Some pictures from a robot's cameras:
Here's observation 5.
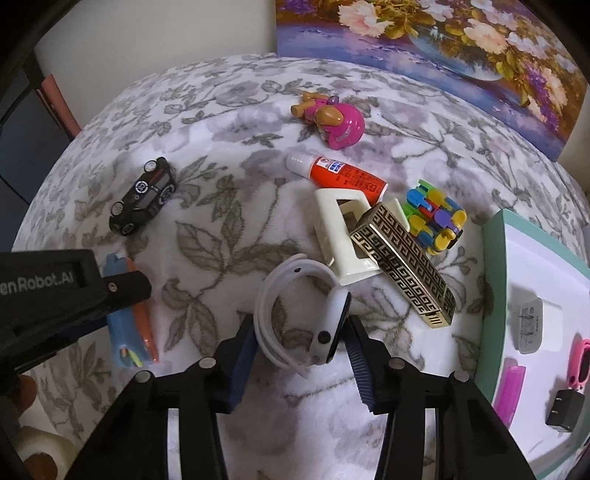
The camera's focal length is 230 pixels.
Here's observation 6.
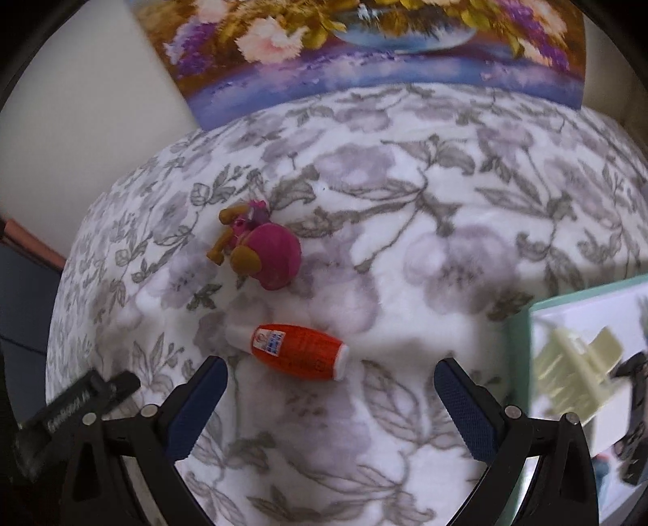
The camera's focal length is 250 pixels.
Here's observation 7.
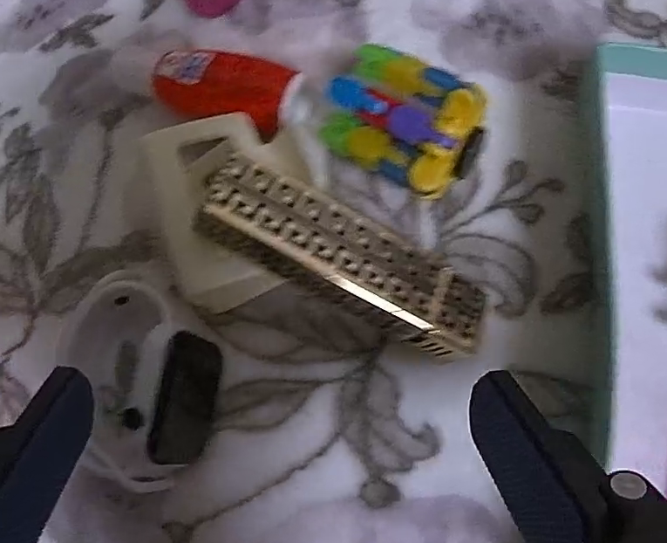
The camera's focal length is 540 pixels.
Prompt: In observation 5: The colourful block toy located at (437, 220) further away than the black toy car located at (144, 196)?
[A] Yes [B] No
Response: [B]

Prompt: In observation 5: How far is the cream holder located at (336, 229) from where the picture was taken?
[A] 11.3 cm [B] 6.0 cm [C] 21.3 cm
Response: [A]

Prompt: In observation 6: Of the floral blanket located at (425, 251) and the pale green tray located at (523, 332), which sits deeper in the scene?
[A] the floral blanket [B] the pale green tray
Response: [A]

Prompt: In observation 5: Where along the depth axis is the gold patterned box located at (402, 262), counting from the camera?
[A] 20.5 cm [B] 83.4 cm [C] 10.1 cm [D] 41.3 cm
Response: [C]

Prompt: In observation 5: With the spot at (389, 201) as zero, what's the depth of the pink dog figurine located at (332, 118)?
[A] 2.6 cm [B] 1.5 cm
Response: [A]

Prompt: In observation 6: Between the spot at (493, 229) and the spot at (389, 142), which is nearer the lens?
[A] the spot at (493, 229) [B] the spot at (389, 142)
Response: [A]

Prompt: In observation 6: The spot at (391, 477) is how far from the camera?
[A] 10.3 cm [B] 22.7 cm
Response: [A]

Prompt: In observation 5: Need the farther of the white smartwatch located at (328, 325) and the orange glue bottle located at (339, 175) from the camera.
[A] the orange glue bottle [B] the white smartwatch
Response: [A]

